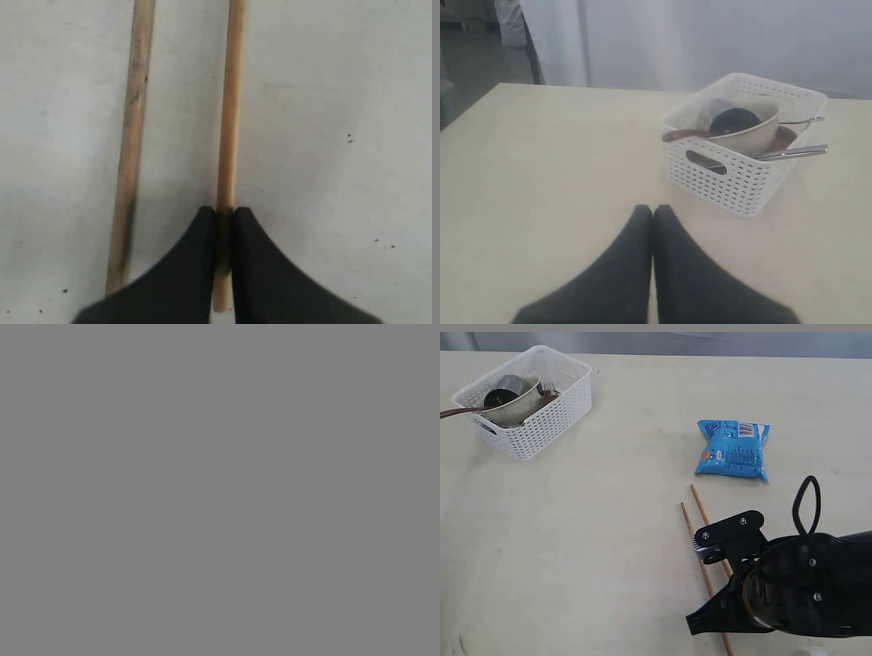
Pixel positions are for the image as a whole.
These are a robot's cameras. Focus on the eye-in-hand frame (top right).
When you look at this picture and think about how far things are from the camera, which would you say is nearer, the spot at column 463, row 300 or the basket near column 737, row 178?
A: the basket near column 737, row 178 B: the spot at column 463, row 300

B

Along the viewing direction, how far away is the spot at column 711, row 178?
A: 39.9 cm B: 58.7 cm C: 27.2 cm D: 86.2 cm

A

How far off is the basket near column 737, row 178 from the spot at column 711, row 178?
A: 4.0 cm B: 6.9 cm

A

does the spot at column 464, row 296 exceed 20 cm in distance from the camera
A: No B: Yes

B

